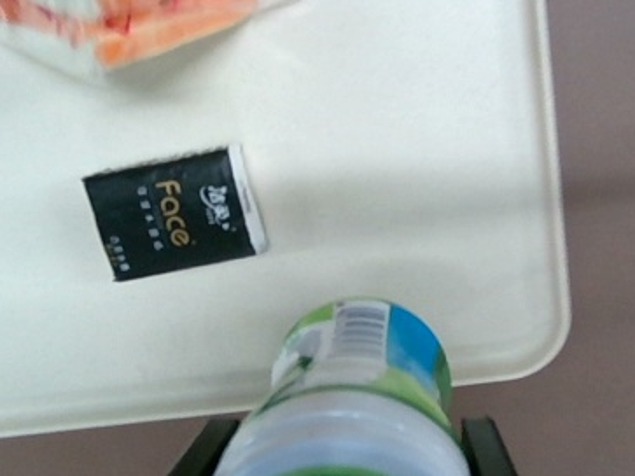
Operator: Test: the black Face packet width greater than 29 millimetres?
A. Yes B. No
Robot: A.
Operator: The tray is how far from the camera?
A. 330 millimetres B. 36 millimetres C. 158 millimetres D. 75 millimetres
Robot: A.
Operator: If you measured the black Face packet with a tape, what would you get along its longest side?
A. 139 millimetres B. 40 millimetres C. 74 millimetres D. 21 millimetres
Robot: C.
